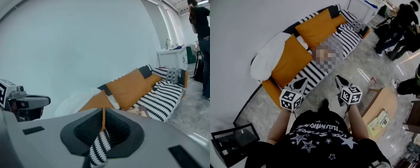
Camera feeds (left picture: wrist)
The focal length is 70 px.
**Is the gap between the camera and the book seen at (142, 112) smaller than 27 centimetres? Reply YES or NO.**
NO

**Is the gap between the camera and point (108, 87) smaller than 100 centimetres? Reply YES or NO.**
YES

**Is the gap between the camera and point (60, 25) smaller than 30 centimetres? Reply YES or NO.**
NO

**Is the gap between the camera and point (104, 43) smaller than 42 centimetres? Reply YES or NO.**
NO

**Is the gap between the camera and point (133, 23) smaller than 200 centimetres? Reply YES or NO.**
YES

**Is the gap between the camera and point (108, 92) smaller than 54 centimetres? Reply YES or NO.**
NO

